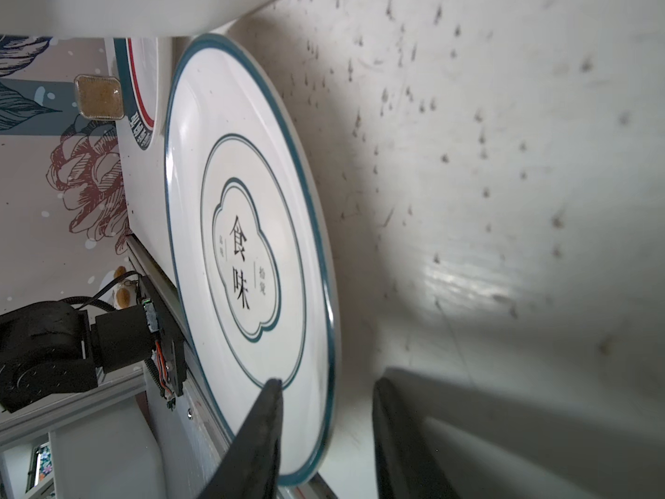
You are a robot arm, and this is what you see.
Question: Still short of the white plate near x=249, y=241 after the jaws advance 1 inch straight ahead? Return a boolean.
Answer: True

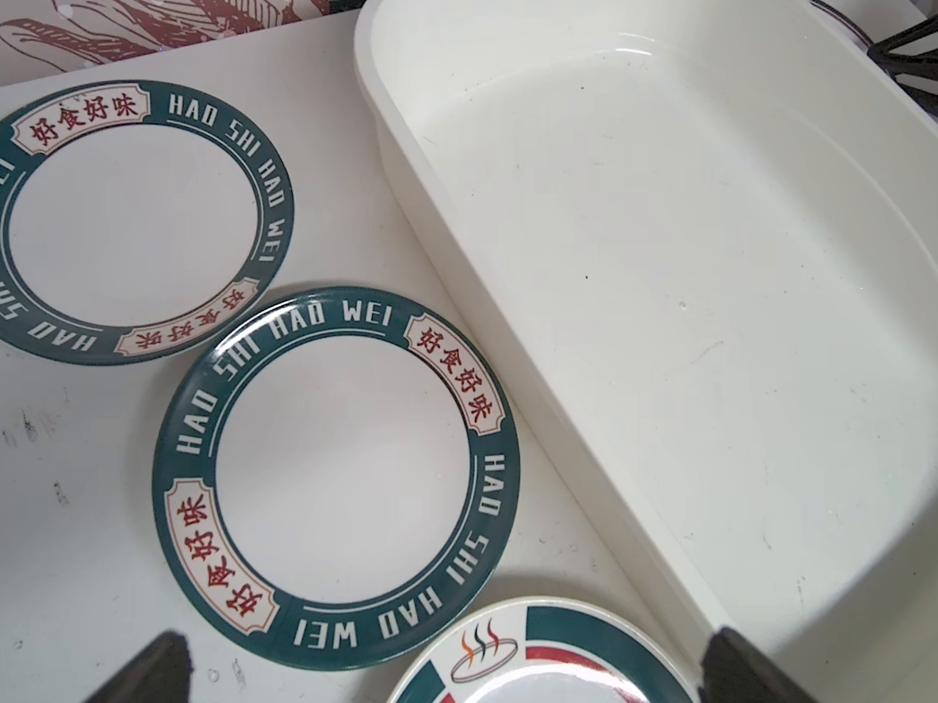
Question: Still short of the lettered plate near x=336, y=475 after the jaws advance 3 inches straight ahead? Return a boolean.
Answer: True

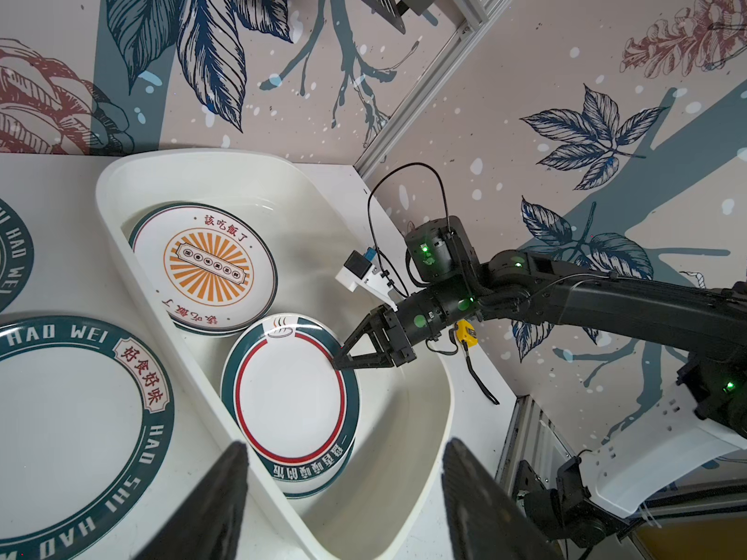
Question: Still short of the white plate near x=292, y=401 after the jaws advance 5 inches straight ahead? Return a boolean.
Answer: True

